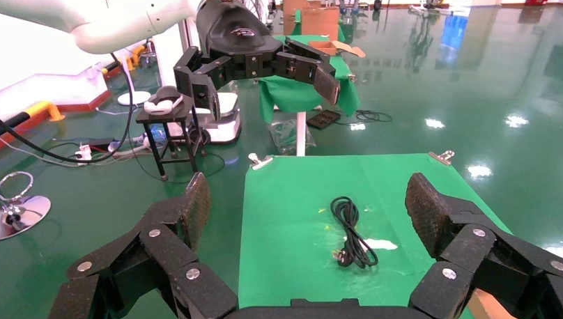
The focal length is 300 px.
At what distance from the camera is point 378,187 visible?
1176mm

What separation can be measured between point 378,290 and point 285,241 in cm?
30.5

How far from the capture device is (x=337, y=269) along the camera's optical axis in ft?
2.81

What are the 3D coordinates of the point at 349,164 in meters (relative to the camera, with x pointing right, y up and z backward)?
(0.296, -0.020, -1.316)

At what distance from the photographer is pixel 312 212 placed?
3.489 feet

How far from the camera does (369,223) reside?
101.0cm

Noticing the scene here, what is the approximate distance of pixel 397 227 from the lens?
0.99 metres

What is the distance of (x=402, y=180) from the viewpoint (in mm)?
1216

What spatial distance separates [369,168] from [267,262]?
0.63 metres

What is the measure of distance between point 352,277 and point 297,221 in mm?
270

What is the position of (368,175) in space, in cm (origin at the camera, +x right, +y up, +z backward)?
(36.0, -6.7, -124.2)

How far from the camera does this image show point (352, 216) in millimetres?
1030

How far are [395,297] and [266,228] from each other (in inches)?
16.92

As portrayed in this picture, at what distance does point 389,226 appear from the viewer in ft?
3.28

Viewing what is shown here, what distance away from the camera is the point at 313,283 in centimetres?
82.0

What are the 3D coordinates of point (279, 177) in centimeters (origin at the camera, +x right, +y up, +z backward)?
(-0.6, -7.3, -124.7)
